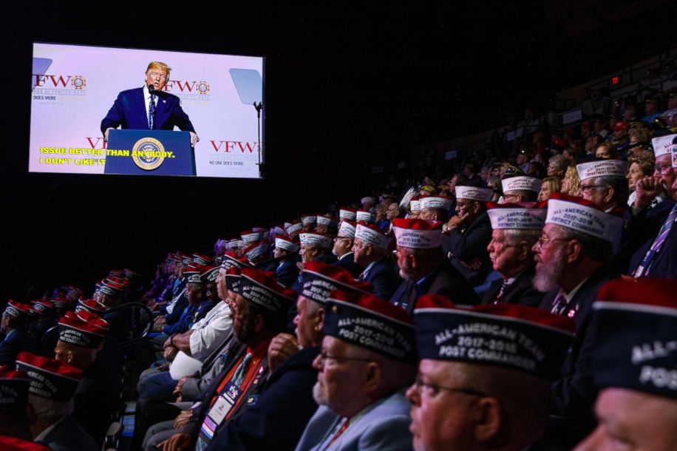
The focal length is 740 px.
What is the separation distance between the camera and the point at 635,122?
21.2 feet

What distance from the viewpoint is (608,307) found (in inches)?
40.6

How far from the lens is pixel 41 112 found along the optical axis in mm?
13473

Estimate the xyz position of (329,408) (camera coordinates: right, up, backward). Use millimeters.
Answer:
(-29, -578, -2329)

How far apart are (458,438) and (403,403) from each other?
645 millimetres

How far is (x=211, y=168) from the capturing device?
13.8m

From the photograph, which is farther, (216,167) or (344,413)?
(216,167)

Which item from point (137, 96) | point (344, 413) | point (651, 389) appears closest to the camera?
point (651, 389)

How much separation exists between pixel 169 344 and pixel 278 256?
2.30 meters

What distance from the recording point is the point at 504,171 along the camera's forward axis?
6816 mm

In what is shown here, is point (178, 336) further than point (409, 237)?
Yes

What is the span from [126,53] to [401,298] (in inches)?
426

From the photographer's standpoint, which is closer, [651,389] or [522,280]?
[651,389]

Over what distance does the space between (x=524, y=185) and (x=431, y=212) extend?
85 centimetres

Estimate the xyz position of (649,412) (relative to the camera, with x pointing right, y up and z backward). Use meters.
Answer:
(0.40, -0.24, -0.94)

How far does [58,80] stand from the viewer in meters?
13.6

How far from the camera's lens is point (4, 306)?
15.8m

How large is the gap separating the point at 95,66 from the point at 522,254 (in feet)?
38.7

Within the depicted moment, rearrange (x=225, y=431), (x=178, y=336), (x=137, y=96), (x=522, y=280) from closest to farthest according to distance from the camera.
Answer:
(x=225, y=431), (x=522, y=280), (x=178, y=336), (x=137, y=96)

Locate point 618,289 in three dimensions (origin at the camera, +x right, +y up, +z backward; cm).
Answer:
(39, -9, -104)

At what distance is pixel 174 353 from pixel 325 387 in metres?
4.01

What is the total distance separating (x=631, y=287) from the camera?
40.1 inches

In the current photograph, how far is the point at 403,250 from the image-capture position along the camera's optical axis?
13.4 feet
